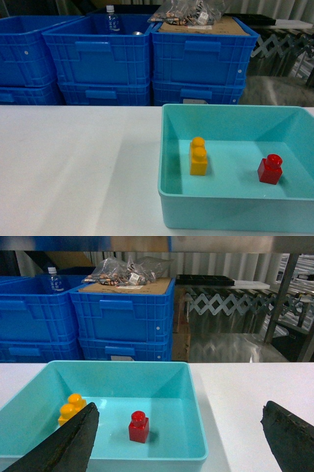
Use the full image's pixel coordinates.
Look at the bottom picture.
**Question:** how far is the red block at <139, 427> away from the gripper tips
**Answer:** 27.6 centimeters

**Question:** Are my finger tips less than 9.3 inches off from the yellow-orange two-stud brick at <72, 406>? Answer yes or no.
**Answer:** no

